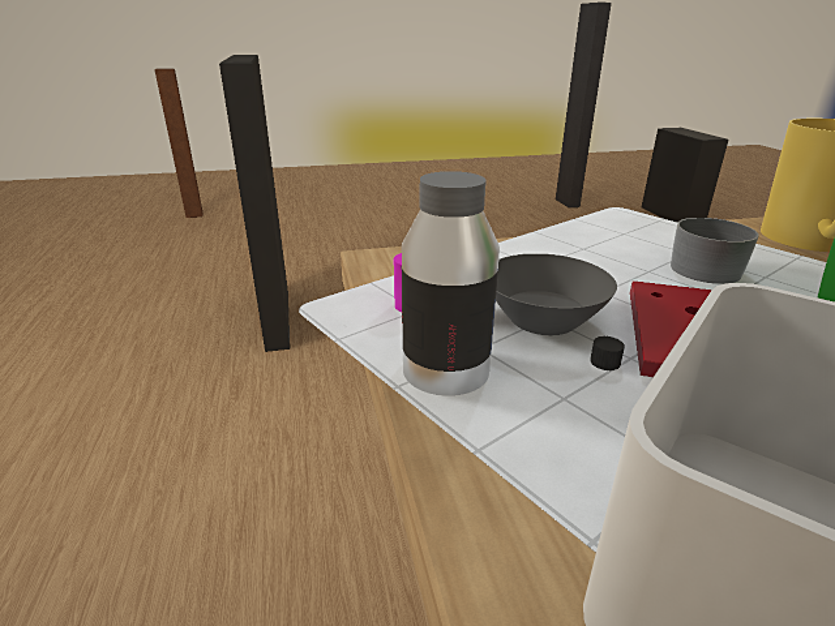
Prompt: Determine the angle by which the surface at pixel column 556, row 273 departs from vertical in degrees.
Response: 33

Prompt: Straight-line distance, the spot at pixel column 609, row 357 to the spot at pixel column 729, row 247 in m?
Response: 0.16

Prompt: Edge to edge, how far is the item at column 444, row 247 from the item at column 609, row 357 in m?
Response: 0.06

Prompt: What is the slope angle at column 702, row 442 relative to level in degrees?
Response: 0

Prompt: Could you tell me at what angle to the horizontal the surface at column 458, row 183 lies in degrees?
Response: 2

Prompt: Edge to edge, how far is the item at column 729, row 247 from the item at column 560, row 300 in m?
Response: 0.10

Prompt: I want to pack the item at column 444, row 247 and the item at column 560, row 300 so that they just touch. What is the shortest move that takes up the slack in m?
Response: 0.02

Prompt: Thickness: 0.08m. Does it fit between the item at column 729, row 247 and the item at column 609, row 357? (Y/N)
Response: Y

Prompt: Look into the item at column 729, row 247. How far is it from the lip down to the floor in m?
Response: 0.03

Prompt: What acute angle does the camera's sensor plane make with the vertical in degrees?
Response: 28

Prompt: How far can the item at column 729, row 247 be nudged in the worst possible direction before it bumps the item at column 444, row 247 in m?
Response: 0.20

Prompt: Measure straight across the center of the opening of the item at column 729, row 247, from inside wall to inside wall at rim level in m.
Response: 0.05

